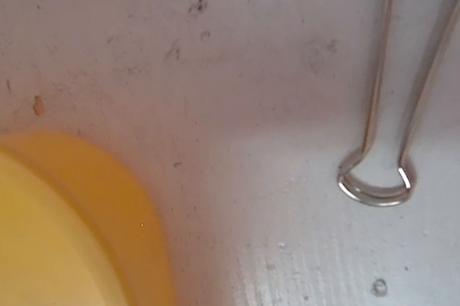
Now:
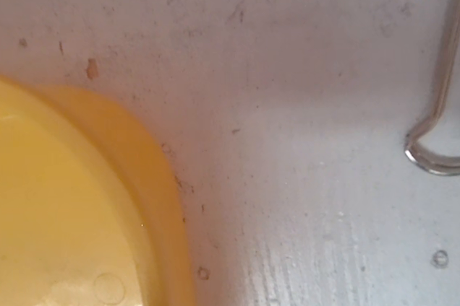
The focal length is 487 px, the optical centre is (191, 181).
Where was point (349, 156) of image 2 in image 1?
[286, 188]
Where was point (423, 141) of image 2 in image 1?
[355, 173]
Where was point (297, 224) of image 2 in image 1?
[240, 254]
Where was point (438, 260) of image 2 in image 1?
[378, 289]
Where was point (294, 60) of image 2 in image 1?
[229, 96]
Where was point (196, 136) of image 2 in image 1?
[139, 170]
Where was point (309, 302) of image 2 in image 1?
out of view
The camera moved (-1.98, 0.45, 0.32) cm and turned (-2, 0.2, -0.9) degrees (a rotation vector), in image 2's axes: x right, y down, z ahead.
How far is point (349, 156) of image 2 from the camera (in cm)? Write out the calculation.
Same point in image 1: (286, 188)
Lens distortion: small
Without the rotation = (286, 188) rotated by (2, -0.2, 0.9) degrees = (284, 172)
Parallax in x = 284 - 349 = -65 px
Pixels from centre = 284 - 191 = 93 px
Depth = (focal length · move right - pixels from centre · move ahead) / parallax = (487 · (-1.98) - 93 · 0.32) / (-65) = (-964.26 - 29.76) / (-65) = -994.02 / (-65) = 15.3 cm
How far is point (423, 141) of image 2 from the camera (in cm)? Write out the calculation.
Same point in image 1: (355, 173)
Lens distortion: small
Without the rotation = (355, 173) rotated by (2, -0.2, 0.9) degrees = (354, 159)
Parallax in x = 354 - 423 = -69 px
Pixels from centre = 354 - 191 = 163 px
Depth = (focal length · move right - pixels from centre · move ahead) / parallax = (487 · (-1.98) - 163 · 0.32) / (-69) = (-964.26 - 52.16) / (-69) = -1016.42 / (-69) = 14.7 cm
